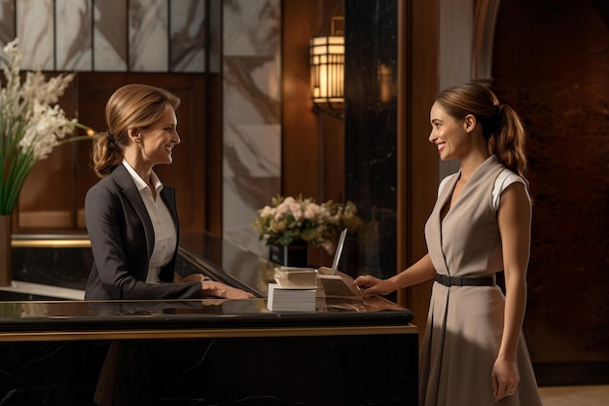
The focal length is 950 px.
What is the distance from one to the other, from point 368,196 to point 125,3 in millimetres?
4939

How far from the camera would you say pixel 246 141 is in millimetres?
9328

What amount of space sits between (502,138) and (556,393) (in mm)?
3478

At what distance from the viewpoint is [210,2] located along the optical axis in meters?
10.1

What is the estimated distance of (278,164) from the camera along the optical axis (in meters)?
9.35

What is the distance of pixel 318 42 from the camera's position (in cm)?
832

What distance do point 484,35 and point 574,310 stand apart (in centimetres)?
214

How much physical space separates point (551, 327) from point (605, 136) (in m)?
1.31

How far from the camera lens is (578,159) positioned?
629 centimetres

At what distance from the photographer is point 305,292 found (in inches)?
111

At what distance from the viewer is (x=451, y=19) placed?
5141 millimetres

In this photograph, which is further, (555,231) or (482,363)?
(555,231)

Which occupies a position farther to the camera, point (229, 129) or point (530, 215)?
point (229, 129)

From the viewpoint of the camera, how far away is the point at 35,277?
7.33 meters

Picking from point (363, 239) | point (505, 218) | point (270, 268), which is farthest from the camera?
point (363, 239)

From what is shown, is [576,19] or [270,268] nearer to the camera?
[270,268]

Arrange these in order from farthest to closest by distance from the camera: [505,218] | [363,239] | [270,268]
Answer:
[363,239] > [270,268] > [505,218]

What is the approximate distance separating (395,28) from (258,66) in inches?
160

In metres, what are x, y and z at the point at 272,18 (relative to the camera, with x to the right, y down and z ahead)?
(-0.31, -1.78, 9.22)

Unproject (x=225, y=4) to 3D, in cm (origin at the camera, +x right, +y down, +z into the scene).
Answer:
(-77, -192, 923)

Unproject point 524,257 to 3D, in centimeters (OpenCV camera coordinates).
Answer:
(65, 16, 280)

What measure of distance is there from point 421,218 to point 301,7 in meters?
4.39

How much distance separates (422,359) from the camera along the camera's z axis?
3117 mm
